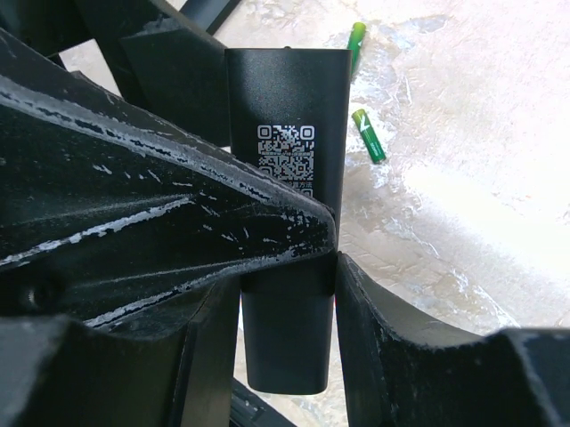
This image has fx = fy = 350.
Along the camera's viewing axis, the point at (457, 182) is 25.2 cm out.
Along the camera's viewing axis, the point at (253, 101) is 10.8 cm out.
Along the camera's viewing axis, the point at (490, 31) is 24.8 cm out.
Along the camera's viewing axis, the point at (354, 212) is 27.5 cm out.
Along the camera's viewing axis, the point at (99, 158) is 6.6 cm out.
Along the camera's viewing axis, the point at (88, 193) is 7.1 cm out.
